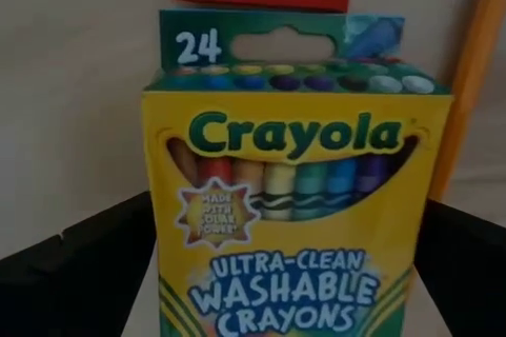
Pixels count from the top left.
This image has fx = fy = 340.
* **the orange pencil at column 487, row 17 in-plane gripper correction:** right: 0.06 metres and up: 0.06 metres
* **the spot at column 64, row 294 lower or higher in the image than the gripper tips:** lower
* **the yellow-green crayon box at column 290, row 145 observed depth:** 0.08 metres
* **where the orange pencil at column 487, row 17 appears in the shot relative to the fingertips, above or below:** above
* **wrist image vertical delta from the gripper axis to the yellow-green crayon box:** up: 0.03 metres
